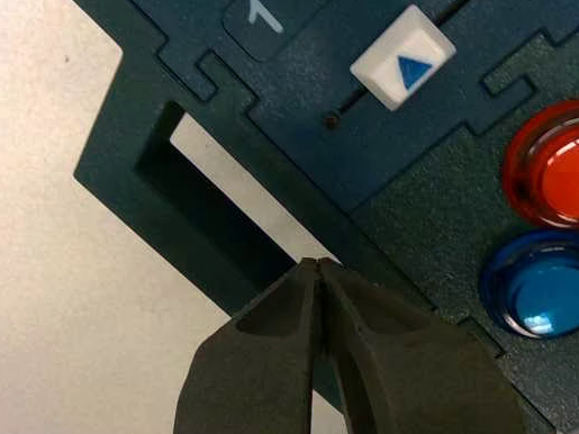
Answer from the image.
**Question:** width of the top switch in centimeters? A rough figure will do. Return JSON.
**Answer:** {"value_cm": 2}

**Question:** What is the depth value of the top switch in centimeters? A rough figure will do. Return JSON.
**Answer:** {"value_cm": 9}

